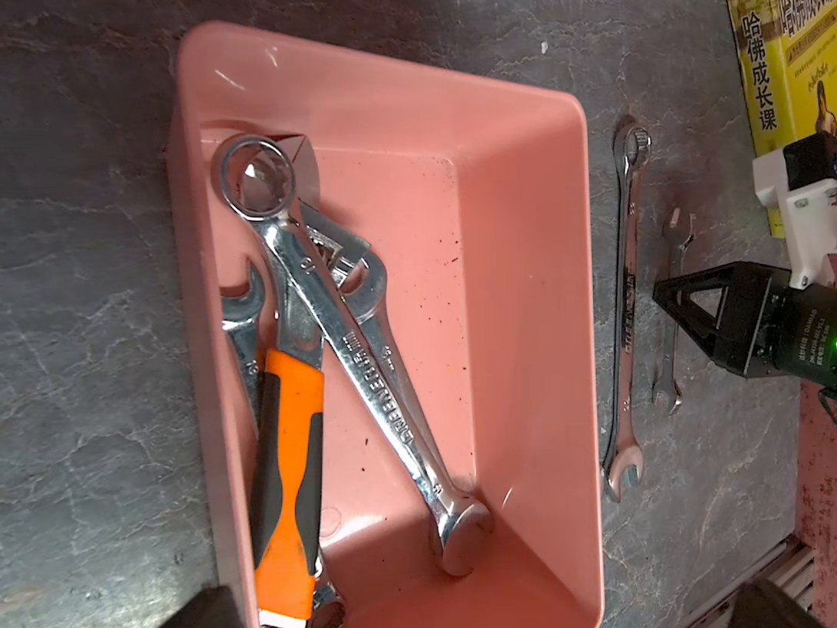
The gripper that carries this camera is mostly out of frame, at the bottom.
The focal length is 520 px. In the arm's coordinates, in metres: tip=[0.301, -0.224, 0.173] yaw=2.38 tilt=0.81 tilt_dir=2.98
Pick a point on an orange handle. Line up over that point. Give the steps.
Orange handle: at (289, 465)
Going straight down, the gripper lands at: (239, 431)
Error right in the picture ≈ 0.013 m
Error up in the picture ≈ -0.011 m
Picture right, in the arm's axes = (cos(yaw), sin(yaw)) = (cos(2.38), sin(2.38)) = (-0.724, 0.690)
Picture up, in the arm's axes = (-sin(yaw), cos(yaw)) = (-0.690, -0.724)
Move = error right · picture right + error up · picture up = 0.013 · (-0.724, 0.690) + (-0.011) · (-0.690, -0.724) = (-0.002, 0.017) m
New position = tip + move = (0.301, -0.224) + (-0.002, 0.017) = (0.299, -0.207) m
Distance to move = √((-0.002)² + 0.017²) = 0.017 m
Lined up already (within 0.02 m)? 0.017 < 0.02, so yes
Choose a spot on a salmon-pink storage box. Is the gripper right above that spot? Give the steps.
Salmon-pink storage box: at (473, 259)
Going straight down, the gripper lands at: (239, 431)
Error right in the picture ≈ 0.119 m
Error up in the picture ≈ 0.071 m
Picture right, in the arm's axes = (cos(yaw), sin(yaw)) = (cos(2.38), sin(2.38)) = (-0.724, 0.690)
Picture up, in the arm's axes = (-sin(yaw), cos(yaw)) = (-0.690, -0.724)
Move = error right · picture right + error up · picture up = 0.119 · (-0.724, 0.690) + 0.071 · (-0.690, -0.724) = (-0.135, 0.031) m
New position = tip + move = (0.301, -0.224) + (-0.135, 0.031) = (0.166, -0.193) m
Distance to move = √((-0.135)² + 0.031²) = 0.139 m
Lined up (within 0.02 m)? 0.139 ≥ 0.02, so no
